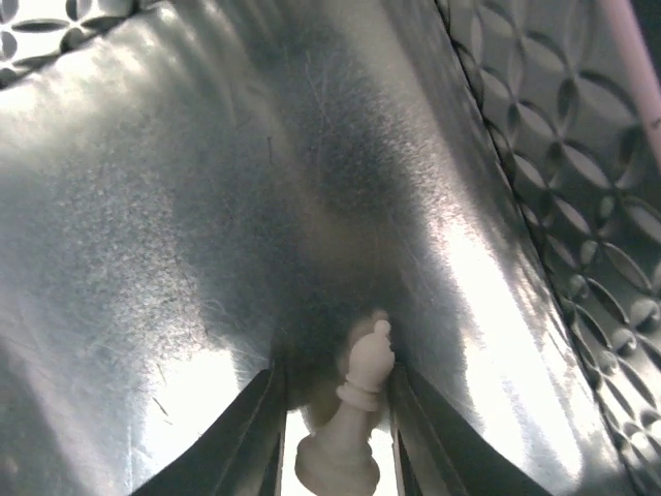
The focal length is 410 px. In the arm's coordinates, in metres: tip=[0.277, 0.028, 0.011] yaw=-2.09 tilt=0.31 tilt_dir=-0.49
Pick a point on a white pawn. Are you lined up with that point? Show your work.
White pawn: at (336, 465)
Spot straight below the gripper: (338, 389)
Offset right in the picture ≈ 0.000 m
Offset up in the picture ≈ -0.014 m
Picture right, in the arm's axes = (cos(yaw), sin(yaw)) = (cos(-2.09), sin(-2.09)) = (-0.496, -0.868)
Picture up, in the arm's axes = (-sin(yaw), cos(yaw)) = (0.868, -0.496)
Move = offset right × picture right + offset up × picture up = 0.000 × (-0.496, -0.868) + (-0.014) × (0.868, -0.496) = (-0.012, 0.007) m
New position = tip + move = (0.277, 0.028) + (-0.012, 0.007) = (0.265, 0.035) m
Length of the move = √((-0.012)² + 0.007²) = 0.014 m
Lined up (within 0.02 m)? 0.014 < 0.02, so yes
